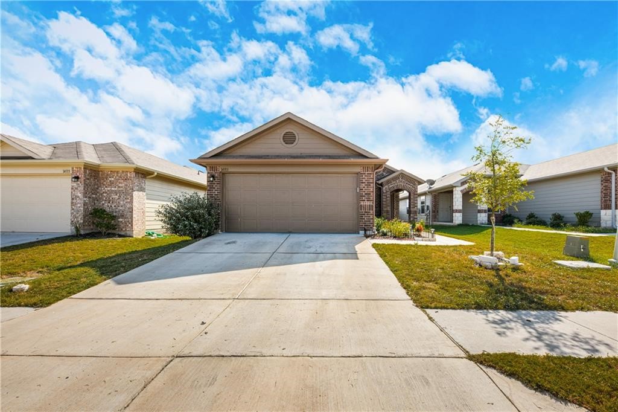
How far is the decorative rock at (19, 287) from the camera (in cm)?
525.8
